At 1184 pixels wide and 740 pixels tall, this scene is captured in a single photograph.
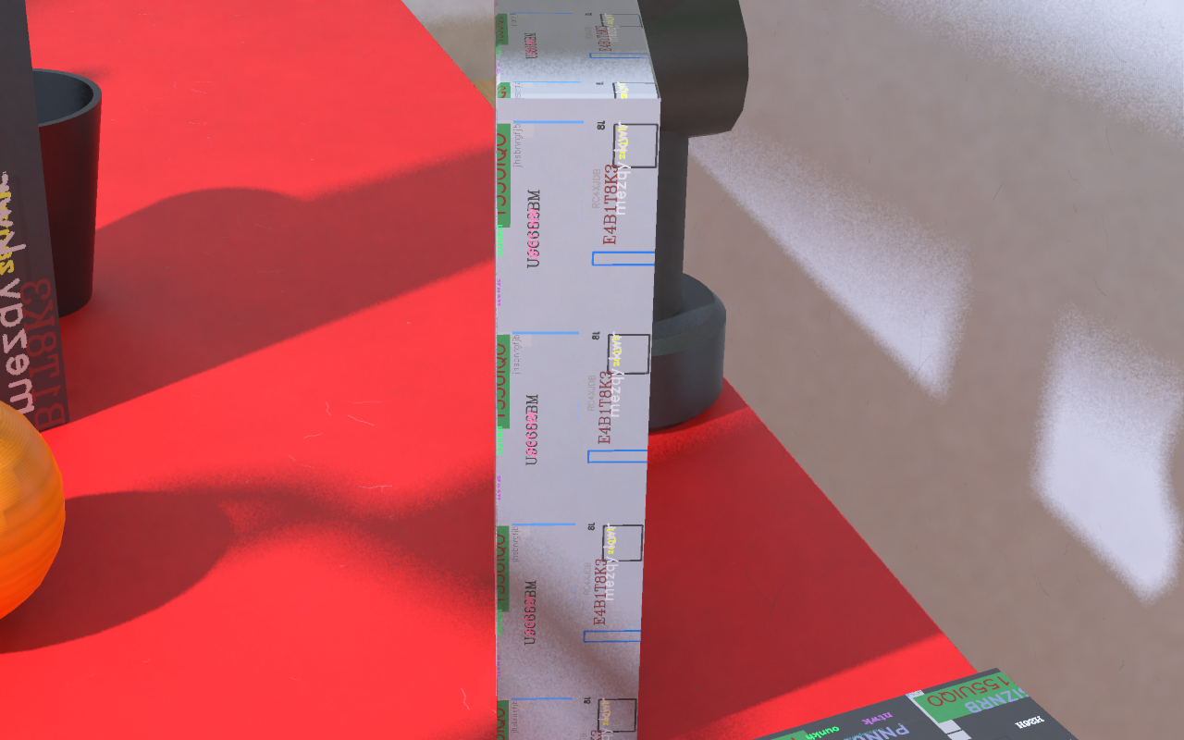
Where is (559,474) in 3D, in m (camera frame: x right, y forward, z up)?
(-0.008, 0.501, -0.026)

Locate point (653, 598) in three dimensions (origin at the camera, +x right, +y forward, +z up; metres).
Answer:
(0.018, 0.605, -0.067)

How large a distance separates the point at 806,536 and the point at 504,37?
0.703ft

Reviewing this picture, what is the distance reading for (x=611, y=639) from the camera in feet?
1.717

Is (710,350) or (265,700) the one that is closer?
(265,700)

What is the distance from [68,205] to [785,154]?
879 millimetres

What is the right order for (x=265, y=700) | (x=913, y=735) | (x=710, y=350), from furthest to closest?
(x=710, y=350), (x=265, y=700), (x=913, y=735)

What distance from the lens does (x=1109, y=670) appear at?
1.198 metres

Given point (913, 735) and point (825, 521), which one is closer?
point (913, 735)

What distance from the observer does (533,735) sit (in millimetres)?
536

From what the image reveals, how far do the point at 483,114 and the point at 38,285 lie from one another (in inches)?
13.65

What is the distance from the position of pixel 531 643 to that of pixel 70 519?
18.8cm

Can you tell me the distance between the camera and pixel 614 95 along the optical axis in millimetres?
458

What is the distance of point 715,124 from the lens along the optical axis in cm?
66.8

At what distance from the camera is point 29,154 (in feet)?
2.124

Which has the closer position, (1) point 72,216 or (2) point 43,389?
(2) point 43,389

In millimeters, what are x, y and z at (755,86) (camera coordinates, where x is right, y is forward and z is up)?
(126, 1591, 219)

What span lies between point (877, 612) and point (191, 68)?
0.555 meters

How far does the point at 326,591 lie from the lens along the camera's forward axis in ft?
1.985

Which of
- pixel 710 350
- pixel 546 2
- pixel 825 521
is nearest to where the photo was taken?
pixel 546 2

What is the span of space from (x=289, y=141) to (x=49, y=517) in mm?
396

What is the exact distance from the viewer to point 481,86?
9.687ft

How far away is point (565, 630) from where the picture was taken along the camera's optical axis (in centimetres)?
52.1
